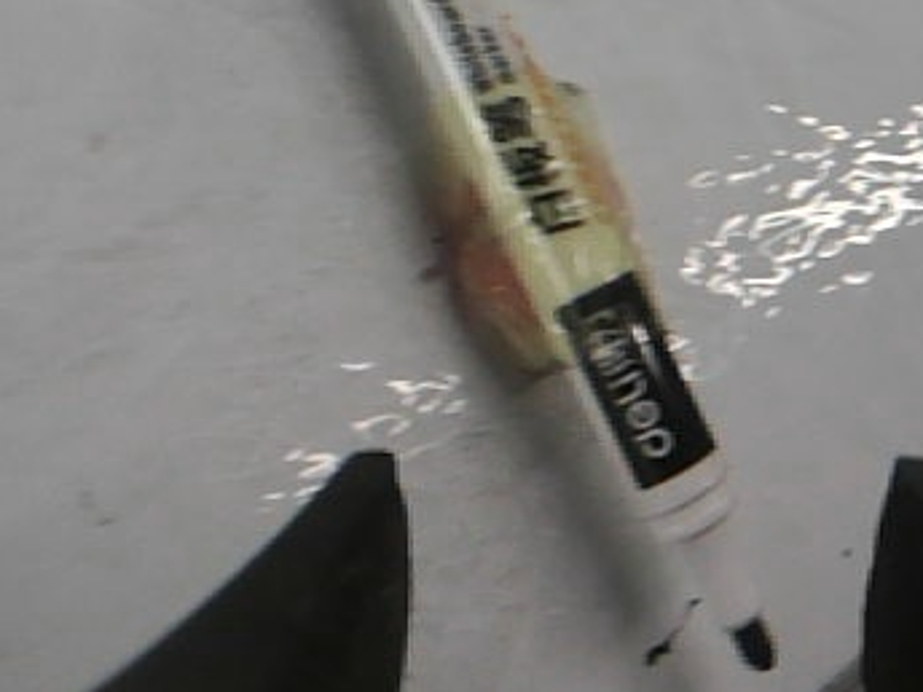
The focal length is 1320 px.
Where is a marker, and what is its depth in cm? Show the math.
Location: (548, 240)
Edges: (461, 268), (618, 205)
Apparent span = √((618 - 461)² + (268 - 205)²) = 169 px
True span ≈ 2.5 cm
Depth = focal length · true span / apparent span = 1320 · 2.5 / 169 = 19.5 cm
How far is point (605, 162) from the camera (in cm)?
20.3
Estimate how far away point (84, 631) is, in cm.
16.2
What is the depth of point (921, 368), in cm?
22.9
